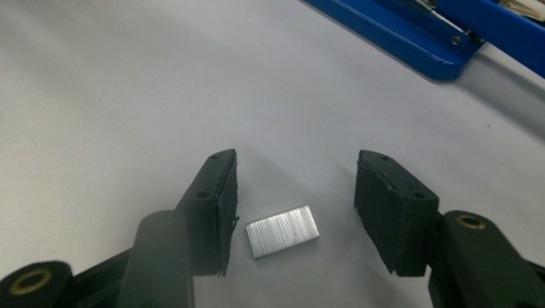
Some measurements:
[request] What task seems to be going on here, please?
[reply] The gripper seems to be about to pick up the small silver strip, perhaps to load it into a stapler.
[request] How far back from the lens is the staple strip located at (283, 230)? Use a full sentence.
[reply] The distance between the lens and the staple strip located at (283, 230) is 10.7 cm.
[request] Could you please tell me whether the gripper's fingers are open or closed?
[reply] They are open.
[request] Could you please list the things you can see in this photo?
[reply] A short strip of silver staples, two black gripper fingers and part of a blue device with metal parts are on or above a white surface.
